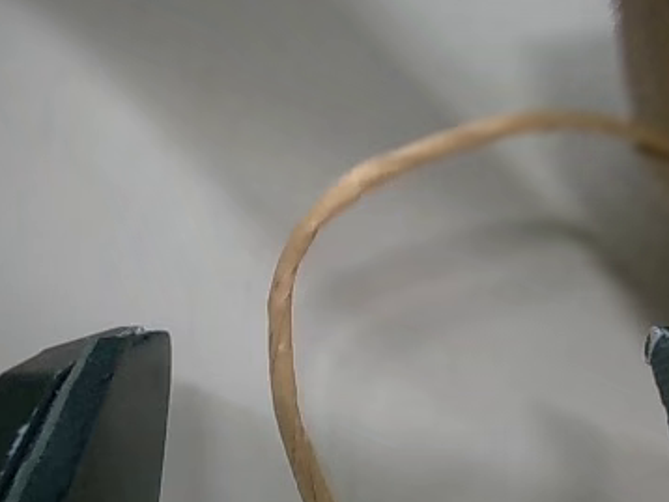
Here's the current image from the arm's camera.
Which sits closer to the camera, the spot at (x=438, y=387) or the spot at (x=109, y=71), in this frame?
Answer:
The spot at (x=438, y=387), by the look of it.
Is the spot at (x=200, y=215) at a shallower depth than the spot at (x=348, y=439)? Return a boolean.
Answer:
False
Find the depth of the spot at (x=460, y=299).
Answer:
Looks like 149 mm.
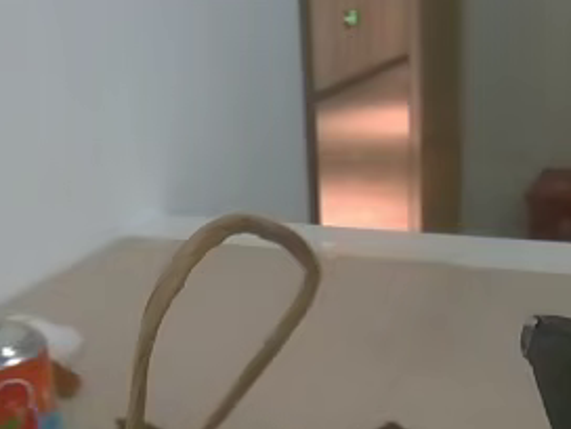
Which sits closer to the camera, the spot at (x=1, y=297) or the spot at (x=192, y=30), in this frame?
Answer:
The spot at (x=1, y=297), by the look of it.
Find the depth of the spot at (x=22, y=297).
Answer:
Looks like 755 mm.
